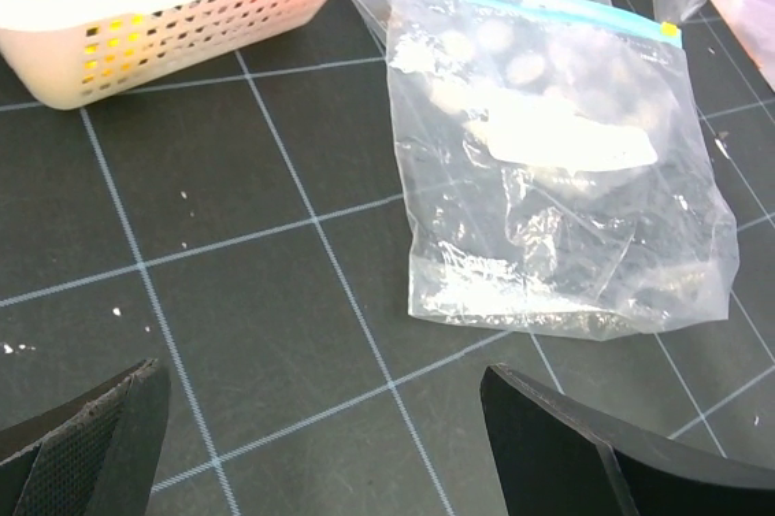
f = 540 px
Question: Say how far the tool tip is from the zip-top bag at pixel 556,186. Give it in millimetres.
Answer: 281 mm.

